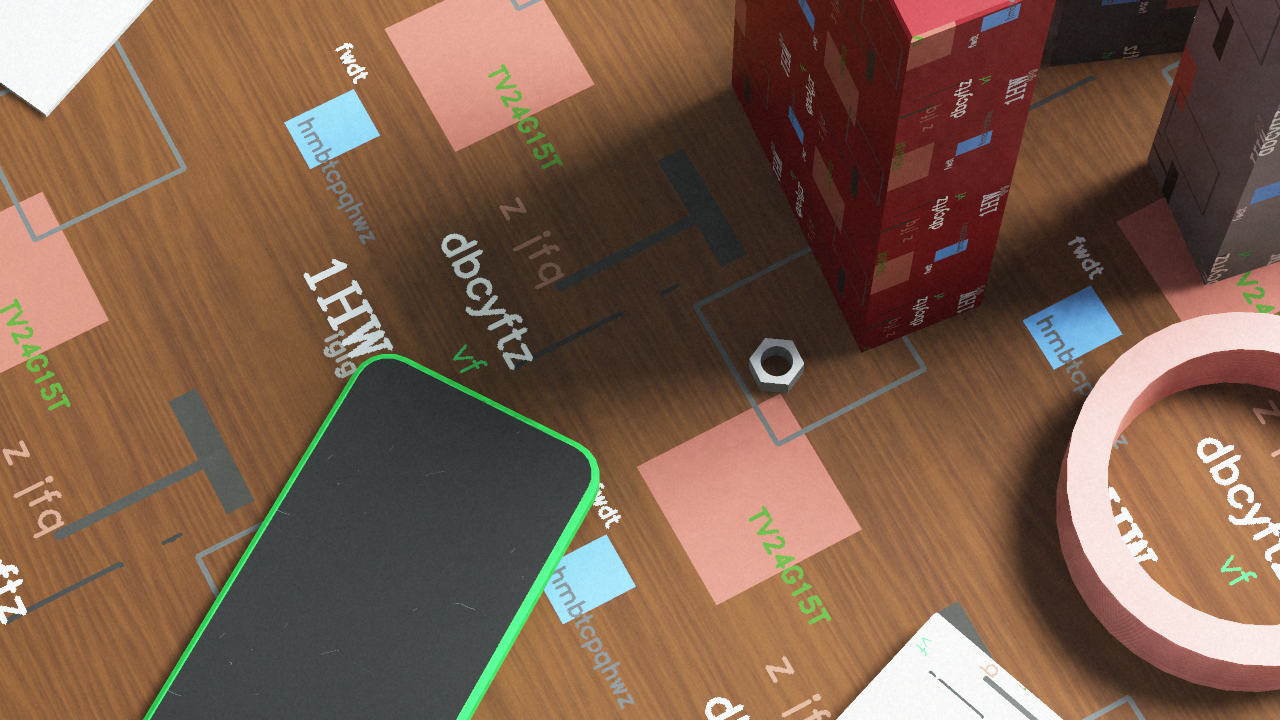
Compute the depth of the spot at (897, 576) in camera coordinates. Reply in plain English.

From the viewpoint of this photo, the spot at (897, 576) is 32.2 inches away.

From where this photo was taken, how far away is the nut located at (776, 350)? Reply in plain English.

The distance from the camera to the nut located at (776, 350) is 33.0 inches.

How far from the camera would you say the spot at (575, 11) is? Reply in plain English.

From the viewpoint of this photo, the spot at (575, 11) is 34.8 inches away.

What's the length of the vector from the nut located at (776, 350) to the spot at (575, 11)? Reply in plain English.

The distance of the nut located at (776, 350) from the spot at (575, 11) is about 4.7 inches.

